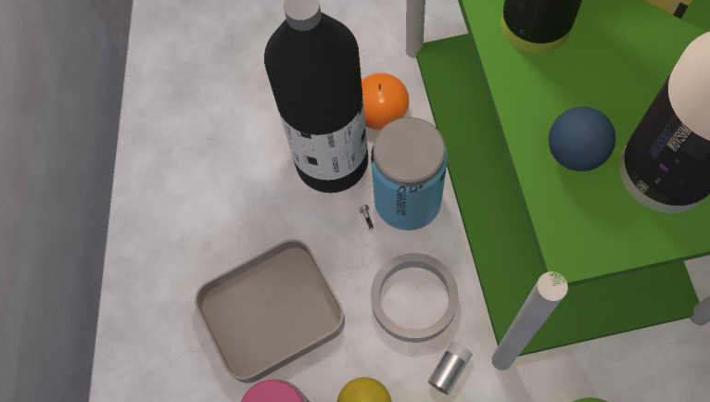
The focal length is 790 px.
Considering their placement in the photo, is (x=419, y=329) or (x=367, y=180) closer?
(x=419, y=329)

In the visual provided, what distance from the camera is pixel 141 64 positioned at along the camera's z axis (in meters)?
1.008

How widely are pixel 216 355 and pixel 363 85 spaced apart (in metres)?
0.346

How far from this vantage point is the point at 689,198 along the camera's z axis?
1.819ft

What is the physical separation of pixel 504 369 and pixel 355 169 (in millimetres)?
272

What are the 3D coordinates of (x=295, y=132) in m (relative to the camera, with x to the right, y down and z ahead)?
(-0.060, -0.069, 0.799)

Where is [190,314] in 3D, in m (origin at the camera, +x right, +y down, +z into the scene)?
(-0.184, 0.127, 0.887)

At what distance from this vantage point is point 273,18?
40.25 inches

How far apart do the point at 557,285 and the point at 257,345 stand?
0.404 metres

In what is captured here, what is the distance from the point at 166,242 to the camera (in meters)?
0.919

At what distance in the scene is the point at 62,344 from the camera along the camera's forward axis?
1098 millimetres

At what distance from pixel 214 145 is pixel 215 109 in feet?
0.162

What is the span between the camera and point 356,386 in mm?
798

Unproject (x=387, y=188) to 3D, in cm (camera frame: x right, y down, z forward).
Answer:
(3.3, -1.3, 80.2)

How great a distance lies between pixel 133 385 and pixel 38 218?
11.94 inches

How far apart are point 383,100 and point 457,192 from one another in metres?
0.135

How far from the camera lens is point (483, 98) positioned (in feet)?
3.116

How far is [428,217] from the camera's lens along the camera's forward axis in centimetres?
88.1

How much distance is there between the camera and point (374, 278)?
0.865m
